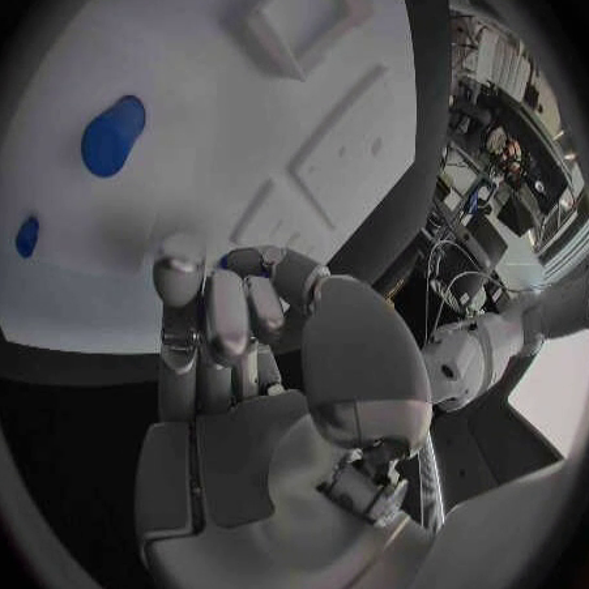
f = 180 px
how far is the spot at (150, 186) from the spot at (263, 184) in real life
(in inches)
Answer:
3 in
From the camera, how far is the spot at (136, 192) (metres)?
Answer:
0.07 m
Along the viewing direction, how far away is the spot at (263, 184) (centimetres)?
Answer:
12 cm
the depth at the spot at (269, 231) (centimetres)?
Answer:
15 cm
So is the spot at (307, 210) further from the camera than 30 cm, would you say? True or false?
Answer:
false
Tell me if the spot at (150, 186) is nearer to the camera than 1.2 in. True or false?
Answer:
false
